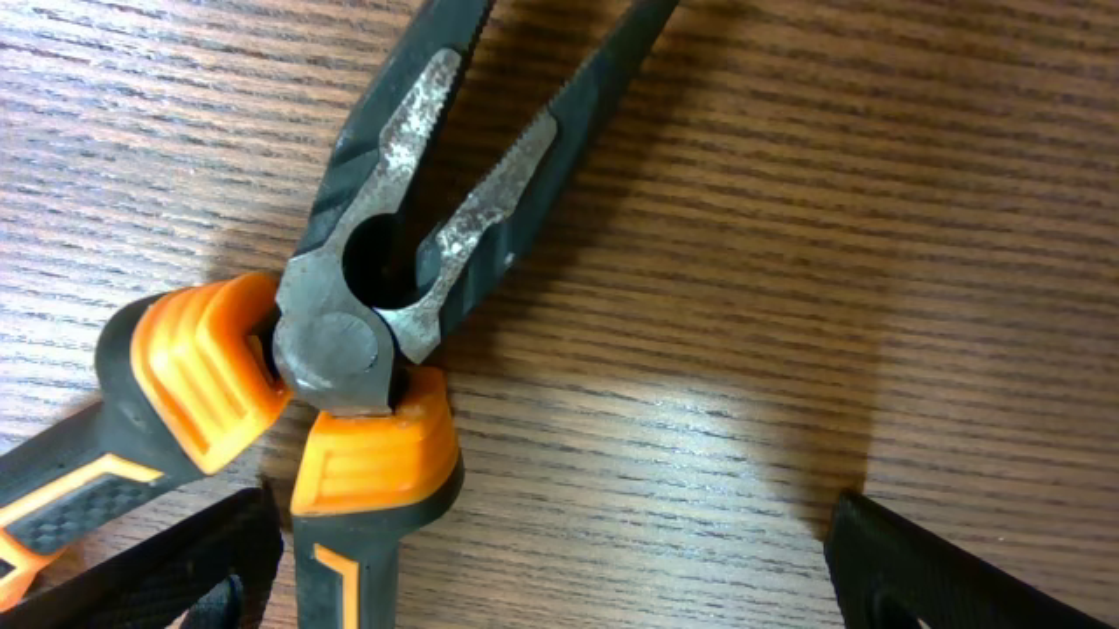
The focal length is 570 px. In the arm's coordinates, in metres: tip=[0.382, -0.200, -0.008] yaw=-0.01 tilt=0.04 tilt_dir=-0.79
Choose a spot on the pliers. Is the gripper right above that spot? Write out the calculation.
Pliers: pixel (222, 348)
Spot straight below the gripper: (552, 508)
Offset right in the picture: about -0.037 m
Offset up in the picture: about 0.041 m
Picture right, in the arm's axes = (cos(yaw), sin(yaw)) = (cos(-0.01), sin(-0.01)) = (1.000, -0.010)
Picture up, in the arm's axes = (-sin(yaw), cos(yaw)) = (0.010, 1.000)
Move = offset right * picture right + offset up * picture up = -0.037 * (1.000, -0.010) + 0.041 * (0.010, 1.000) = (-0.037, 0.041) m
Goal = tip + move = (0.382, -0.200) + (-0.037, 0.041) = (0.345, -0.159) m
Length of the move = sqrt((-0.037)^2 + 0.041^2) = 0.055 m
Lined up (within 0.02 m)? 0.055 >= 0.02, so no
